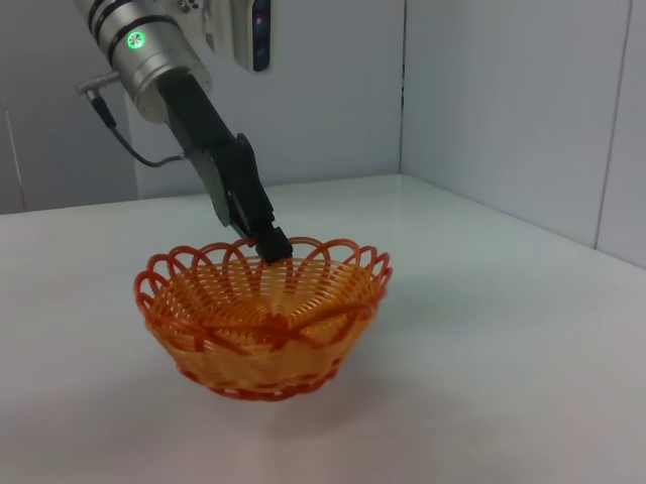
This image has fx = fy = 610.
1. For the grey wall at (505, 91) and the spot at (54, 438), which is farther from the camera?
The grey wall at (505, 91) is deeper.
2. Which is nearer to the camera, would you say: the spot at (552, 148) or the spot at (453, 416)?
That would be the spot at (453, 416).
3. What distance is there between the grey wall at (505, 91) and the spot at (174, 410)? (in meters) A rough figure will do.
They're about 0.54 metres apart.
